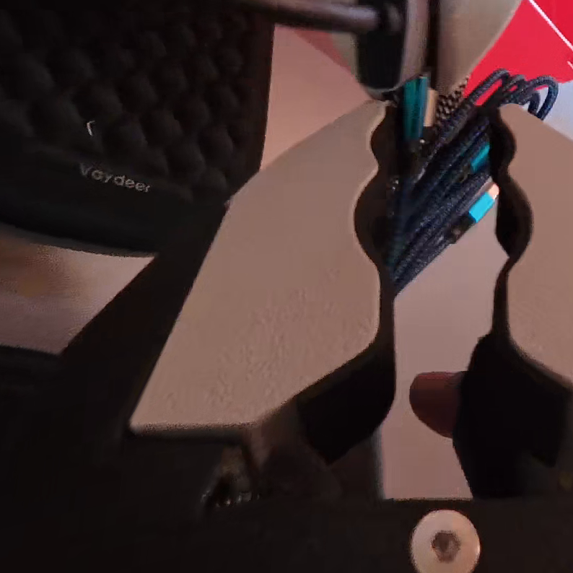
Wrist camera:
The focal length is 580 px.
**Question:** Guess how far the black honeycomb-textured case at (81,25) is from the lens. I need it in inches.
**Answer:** 8.9 inches

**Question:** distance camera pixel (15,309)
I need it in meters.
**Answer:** 0.220 meters

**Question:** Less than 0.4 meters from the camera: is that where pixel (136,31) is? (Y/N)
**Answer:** Y

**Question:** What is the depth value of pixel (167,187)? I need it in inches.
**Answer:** 9.4 inches

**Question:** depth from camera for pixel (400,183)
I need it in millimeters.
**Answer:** 127 millimeters

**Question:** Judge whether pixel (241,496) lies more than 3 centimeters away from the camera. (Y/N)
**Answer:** Y

